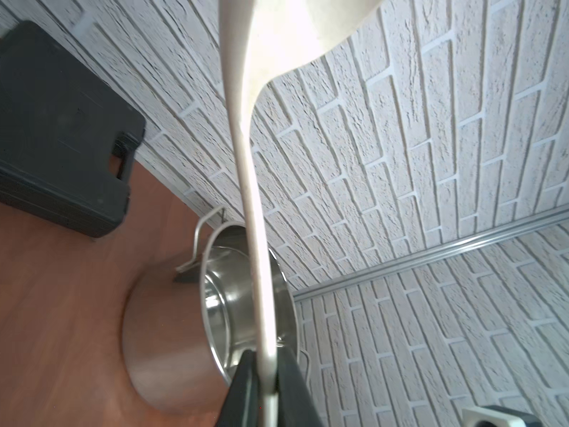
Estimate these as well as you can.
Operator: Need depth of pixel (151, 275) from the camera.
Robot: 34.4 centimeters
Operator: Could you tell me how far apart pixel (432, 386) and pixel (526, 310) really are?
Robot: 29.4 centimeters
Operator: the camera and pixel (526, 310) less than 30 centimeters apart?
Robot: No
